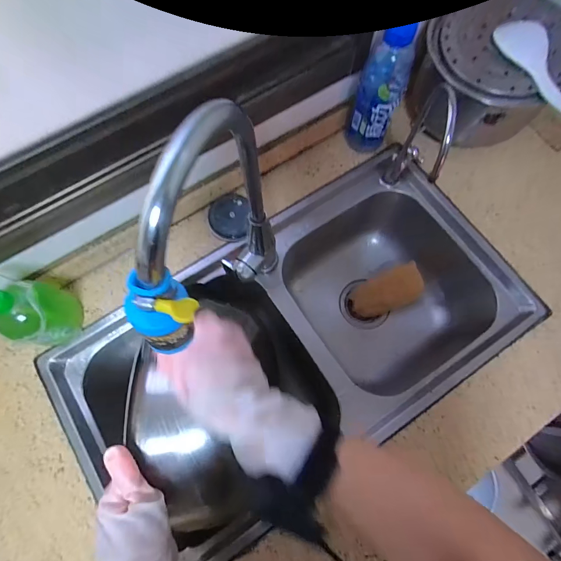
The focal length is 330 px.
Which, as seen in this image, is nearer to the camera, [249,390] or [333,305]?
[249,390]

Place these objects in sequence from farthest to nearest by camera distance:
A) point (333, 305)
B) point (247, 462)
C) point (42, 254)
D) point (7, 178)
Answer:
1. point (333, 305)
2. point (42, 254)
3. point (7, 178)
4. point (247, 462)

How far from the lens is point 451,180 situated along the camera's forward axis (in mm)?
619

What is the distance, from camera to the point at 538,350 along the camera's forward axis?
52.4 centimetres

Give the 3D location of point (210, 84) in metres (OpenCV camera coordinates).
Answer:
(-0.096, -0.269, 0.461)

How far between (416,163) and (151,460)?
0.613 metres

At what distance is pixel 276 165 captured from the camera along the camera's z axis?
0.609 metres

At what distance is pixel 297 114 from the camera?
1.818 feet

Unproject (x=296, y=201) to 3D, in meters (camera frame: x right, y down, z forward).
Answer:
(0.029, -0.141, 0.594)

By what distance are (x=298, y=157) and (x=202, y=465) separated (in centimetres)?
52.6

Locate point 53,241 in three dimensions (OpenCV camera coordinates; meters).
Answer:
(-0.324, -0.055, 0.471)

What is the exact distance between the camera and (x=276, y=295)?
56.7 centimetres

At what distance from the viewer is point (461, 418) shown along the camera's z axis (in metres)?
0.480

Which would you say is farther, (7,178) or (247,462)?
(7,178)

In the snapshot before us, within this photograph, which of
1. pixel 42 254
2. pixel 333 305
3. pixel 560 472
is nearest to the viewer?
pixel 42 254

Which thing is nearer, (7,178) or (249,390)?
(249,390)

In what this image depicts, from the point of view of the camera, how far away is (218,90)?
1.542 feet

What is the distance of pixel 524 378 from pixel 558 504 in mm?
871

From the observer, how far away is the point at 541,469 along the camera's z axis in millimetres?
984

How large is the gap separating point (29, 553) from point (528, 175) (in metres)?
0.962

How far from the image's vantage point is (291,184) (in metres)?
0.607

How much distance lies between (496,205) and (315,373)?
429 millimetres

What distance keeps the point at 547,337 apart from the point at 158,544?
0.629 metres
